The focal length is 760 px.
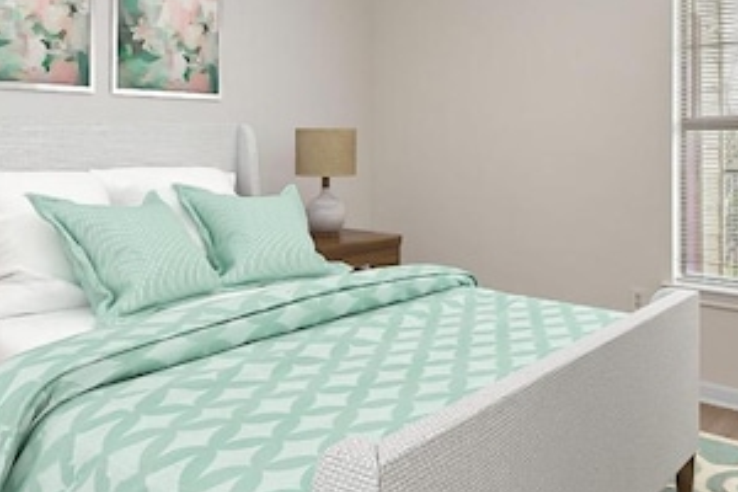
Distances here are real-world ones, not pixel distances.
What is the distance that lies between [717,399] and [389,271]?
180cm

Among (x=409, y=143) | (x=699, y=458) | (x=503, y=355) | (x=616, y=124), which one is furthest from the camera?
(x=409, y=143)

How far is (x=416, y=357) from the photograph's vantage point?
78.5 inches

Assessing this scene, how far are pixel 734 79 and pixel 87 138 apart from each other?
2.87 m

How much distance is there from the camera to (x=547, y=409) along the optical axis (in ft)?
5.21

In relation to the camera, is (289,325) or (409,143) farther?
(409,143)

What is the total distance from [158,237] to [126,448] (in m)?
1.14

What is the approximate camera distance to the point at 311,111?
14.2 feet

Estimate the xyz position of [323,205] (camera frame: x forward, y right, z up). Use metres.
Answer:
(3.91, -0.23, 0.22)

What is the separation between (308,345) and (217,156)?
74.3 inches

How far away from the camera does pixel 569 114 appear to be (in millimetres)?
3836

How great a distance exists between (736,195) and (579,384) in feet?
7.06

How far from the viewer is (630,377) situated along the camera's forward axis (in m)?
1.98

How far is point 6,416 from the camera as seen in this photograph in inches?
66.3

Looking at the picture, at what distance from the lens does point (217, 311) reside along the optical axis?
2.11 m

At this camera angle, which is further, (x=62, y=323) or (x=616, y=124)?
(x=616, y=124)

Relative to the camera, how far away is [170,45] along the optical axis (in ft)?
11.7

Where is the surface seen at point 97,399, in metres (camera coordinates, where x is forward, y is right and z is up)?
(1.71, -0.59, -0.32)

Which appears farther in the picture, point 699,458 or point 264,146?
point 264,146

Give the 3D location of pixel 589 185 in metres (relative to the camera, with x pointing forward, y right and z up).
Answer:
(3.81, 1.11, 0.31)

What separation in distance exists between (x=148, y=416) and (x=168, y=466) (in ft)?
0.68

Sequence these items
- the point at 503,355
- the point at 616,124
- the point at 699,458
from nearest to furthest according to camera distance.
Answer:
1. the point at 503,355
2. the point at 699,458
3. the point at 616,124

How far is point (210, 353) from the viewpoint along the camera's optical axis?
198 centimetres
